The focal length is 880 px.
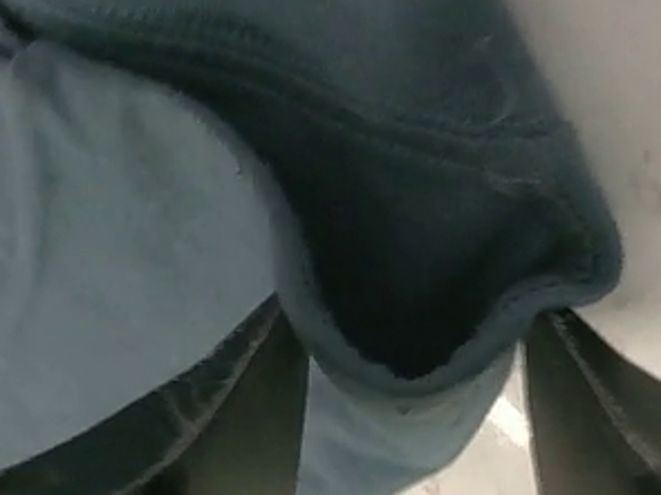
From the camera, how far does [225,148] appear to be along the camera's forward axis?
0.152 meters

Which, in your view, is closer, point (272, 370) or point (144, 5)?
point (272, 370)

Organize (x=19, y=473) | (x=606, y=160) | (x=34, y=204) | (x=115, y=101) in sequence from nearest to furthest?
(x=19, y=473), (x=606, y=160), (x=115, y=101), (x=34, y=204)

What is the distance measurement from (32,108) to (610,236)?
10.5 centimetres

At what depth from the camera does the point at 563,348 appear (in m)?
0.114

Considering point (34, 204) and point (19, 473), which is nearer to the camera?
point (19, 473)

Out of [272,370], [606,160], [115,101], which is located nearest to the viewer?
[272,370]

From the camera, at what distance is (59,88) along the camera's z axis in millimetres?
160

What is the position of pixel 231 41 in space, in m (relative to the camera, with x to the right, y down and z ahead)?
(-0.016, -0.034, 0.143)

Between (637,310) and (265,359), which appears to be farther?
(637,310)

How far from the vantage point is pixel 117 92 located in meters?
0.155

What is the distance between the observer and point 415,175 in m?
0.141

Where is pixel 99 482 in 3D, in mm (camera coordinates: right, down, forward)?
(-19, 20, 77)

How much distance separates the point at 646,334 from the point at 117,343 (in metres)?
0.111

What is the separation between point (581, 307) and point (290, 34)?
0.066 m

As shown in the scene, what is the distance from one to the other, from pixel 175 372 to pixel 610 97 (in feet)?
0.367

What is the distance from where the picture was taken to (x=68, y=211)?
0.584 feet

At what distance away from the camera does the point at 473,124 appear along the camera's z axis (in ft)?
0.434

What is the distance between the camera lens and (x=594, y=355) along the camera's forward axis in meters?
0.109

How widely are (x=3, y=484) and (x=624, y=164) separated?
0.093m

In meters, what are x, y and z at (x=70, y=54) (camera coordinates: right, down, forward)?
(-0.045, -0.034, 0.156)

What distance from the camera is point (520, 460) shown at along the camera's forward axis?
171 mm
